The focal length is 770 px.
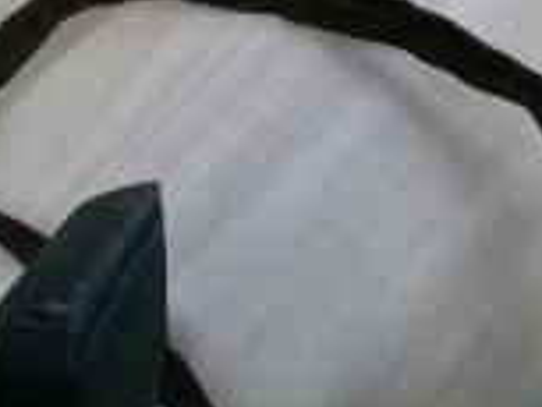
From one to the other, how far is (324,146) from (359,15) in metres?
0.034

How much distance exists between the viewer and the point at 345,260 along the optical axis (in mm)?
157

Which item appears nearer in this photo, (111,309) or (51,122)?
(111,309)

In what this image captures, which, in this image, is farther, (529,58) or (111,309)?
(529,58)

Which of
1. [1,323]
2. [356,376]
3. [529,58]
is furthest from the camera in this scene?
[529,58]

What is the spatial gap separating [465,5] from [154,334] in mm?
121

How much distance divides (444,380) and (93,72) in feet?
0.352

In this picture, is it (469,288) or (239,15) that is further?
(239,15)

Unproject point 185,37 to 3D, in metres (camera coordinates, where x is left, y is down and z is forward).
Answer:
(0.020, -0.040, 0.186)

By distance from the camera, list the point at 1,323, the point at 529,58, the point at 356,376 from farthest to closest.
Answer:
1. the point at 529,58
2. the point at 356,376
3. the point at 1,323

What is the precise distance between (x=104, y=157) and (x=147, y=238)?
0.087 metres

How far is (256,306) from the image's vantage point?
0.512 ft

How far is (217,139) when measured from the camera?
6.82 inches

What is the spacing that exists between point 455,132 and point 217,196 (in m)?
0.053

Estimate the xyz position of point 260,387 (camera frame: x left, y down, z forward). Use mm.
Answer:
(2, 35, 149)

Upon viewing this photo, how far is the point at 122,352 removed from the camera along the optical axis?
84 mm

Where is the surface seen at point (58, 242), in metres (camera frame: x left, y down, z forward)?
(0.024, 0.004, 0.088)

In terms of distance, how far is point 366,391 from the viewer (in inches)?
5.75

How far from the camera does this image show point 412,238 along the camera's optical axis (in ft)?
0.516

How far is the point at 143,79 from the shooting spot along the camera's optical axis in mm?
183

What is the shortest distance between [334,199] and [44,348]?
0.099 m

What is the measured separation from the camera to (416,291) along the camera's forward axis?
15.3 cm

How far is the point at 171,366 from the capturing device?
0.496 ft
